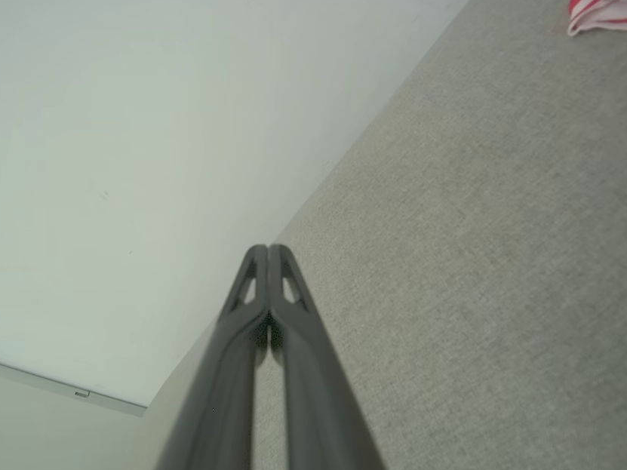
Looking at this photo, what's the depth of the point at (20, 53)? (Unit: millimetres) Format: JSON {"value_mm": 407}
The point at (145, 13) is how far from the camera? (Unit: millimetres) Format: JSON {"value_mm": 404}
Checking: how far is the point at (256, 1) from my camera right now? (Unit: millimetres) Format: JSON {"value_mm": 421}
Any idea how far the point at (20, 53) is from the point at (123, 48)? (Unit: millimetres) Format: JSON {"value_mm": 130}
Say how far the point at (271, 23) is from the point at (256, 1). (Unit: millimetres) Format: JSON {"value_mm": 29}
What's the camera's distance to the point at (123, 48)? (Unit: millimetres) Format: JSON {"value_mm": 424}
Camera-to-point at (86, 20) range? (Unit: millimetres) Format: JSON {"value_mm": 399}
